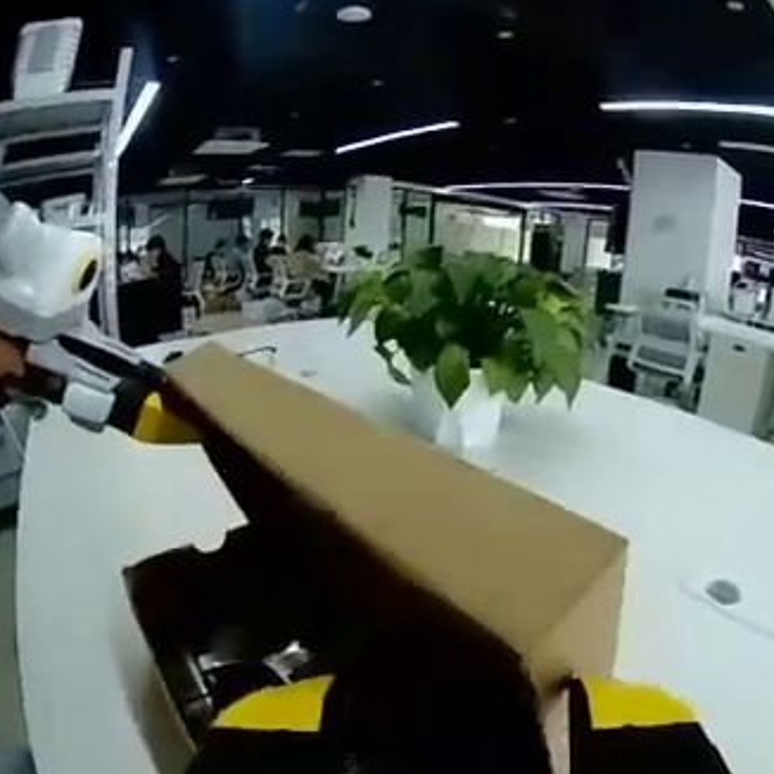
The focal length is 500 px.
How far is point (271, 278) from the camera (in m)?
5.692
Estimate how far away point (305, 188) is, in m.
6.008
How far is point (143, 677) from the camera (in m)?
0.313
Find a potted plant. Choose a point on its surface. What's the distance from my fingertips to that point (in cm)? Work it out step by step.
Where the fingertips would meet: at (493, 667), depth ≈ 12.8 cm
Potted plant: at (490, 331), depth ≈ 64.7 cm
Forward = object depth − fingertip depth = 64.7 − 12.8 = 51.9 cm
Right of the fingertips ≈ 4.0 cm
Down from the fingertips ≈ -23.2 cm
Distance = √(forward² + right² + down²) = √(51.9² + 4.0² + (-23.2)²) = 57.0 cm
